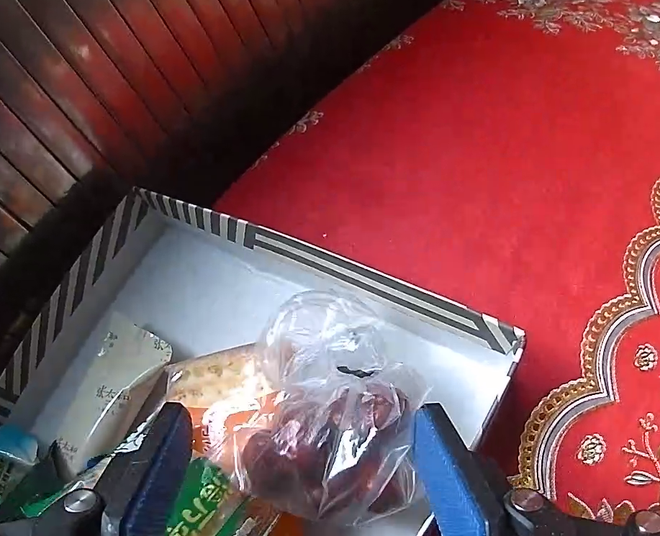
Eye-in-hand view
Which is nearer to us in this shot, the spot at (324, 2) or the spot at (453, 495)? spot at (453, 495)
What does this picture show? A gripper is reaching toward a clear plastic bag of dark red items in a striped box filled with packages, set on a patterned red fabric.
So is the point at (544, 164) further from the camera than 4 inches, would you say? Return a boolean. true
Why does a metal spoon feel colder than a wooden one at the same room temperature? Metal conducts heat away from your hand faster than wood does.
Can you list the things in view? In view are a striped box, a clear bag of dark red items, several packages, a patterned red fabric, dark slatted panels and two gripper fingers.
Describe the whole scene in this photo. An open box with a pale inside and black-and-white striped edges sits on a red surface decorated with gold and silver patterns, and it holds several packages and a knotted clear plastic bag with dark red, rounded items inside. Two gripper fingers with blue inner pads reach in from the bottom, on either side of the clear bag. Dark reddish-brown slatted panels fill the upper left.
